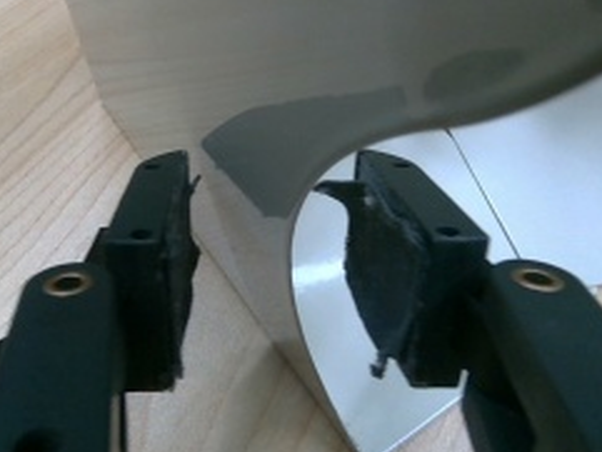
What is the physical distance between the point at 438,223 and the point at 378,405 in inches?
2.51

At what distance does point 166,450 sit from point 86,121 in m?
0.11

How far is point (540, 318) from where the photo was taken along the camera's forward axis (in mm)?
70

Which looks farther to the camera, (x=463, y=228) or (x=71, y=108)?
(x=71, y=108)

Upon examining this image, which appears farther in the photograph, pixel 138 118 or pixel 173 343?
pixel 138 118

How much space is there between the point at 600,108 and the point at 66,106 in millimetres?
178

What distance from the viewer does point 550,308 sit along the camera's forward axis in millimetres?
72

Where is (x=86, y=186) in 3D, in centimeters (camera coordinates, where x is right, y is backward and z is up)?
(-6.5, -15.8, 1.2)

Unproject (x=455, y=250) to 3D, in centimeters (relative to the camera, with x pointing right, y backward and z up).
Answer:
(2.1, -7.9, -0.3)

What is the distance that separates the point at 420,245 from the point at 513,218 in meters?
0.09

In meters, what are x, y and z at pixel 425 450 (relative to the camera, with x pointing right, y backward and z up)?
(0.027, -0.127, -0.050)

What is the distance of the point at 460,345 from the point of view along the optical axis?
8.4 centimetres

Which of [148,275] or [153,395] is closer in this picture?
[148,275]

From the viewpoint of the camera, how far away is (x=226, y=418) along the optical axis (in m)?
0.13

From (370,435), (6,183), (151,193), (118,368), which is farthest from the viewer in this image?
(6,183)

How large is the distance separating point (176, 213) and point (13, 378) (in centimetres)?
4.0

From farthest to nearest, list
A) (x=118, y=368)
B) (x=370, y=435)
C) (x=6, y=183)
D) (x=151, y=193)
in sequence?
(x=6, y=183) > (x=370, y=435) > (x=151, y=193) > (x=118, y=368)

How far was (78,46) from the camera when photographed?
18.9cm

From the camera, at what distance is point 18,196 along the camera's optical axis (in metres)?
0.15

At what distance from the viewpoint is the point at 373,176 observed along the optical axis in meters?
0.10

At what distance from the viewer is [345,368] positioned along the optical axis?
134 mm

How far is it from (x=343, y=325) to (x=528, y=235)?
6.0cm

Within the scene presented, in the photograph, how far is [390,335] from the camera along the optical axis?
0.305ft
